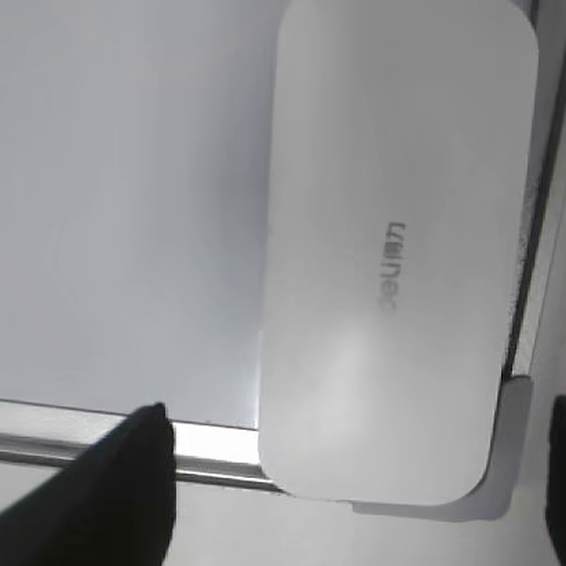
(1) how far should the hand go to the side and up or down to be in front of the eraser at column 391, row 249
Reply in plain English.
Solution: Move 11 millimetres to the right and 6 millimetres up.
(2) Along the gripper's pointing direction, how far is the fingertip plane from the eraser at column 391, row 249? Reply in plain English.
Solution: Approx. 87 millimetres.
